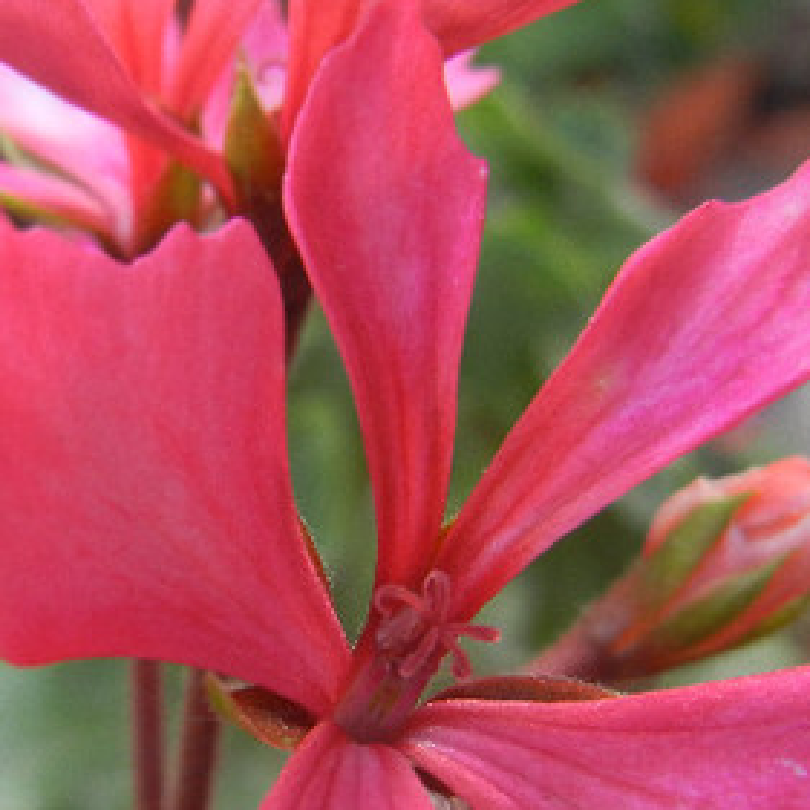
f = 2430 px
So how far away from us is the unopened flower bud at (722, 572) in this picture? Round it. Don't use digits.
eight centimetres
In three-dimensional space, how far apart are the unopened flower bud at (722, 572) and the notched pink petal at (390, 263)? Round it. Don't use digits.
two centimetres
Tell me the distance between the red-pink flower at (572, 779) and the flower stem at (148, 773). Round it. Don't use digits.
two centimetres
For this image, determine the depth of the notched pink petal at (390, 263). Round it. Don't use digits.
seven centimetres
What depth does the camera see point (292, 618) at? Round it. Don't use digits.
seven centimetres
Measure point (292, 618) to point (119, 451), straight line. Round it. Don't use digits.
one centimetre
what is distance of the flower stem at (148, 773) to the camera
Round it. Don't use digits.
nine centimetres
